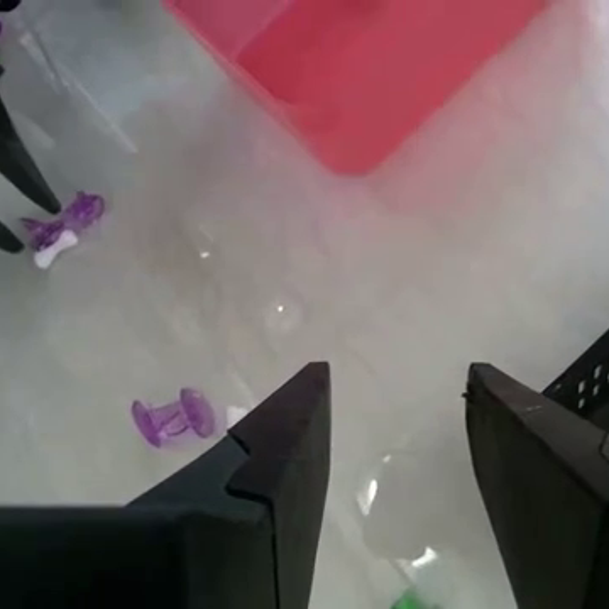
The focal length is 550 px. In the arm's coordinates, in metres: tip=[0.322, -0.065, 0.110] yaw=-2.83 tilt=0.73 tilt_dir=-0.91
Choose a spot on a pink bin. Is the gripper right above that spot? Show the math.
Pink bin: pixel (405, 39)
Spot straight below the gripper: (470, 437)
Offset right in the image ≈ -0.008 m
Offset up in the image ≈ 0.131 m
Image right, in the arm's axes = (cos(yaw), sin(yaw)) = (cos(-2.83), sin(-2.83)) = (-0.952, -0.307)
Image up, in the arm's axes = (-sin(yaw), cos(yaw)) = (0.307, -0.952)
Move = offset right × image right + offset up × image up = -0.008 × (-0.952, -0.307) + 0.131 × (0.307, -0.952) = (0.048, -0.122) m
New position = tip + move = (0.322, -0.065) + (0.048, -0.122) = (0.370, -0.187) m
Distance to move = √(0.048² + (-0.122)²) = 0.131 m
Lined up (within 0.02 m)? 0.131 ≥ 0.02, so no
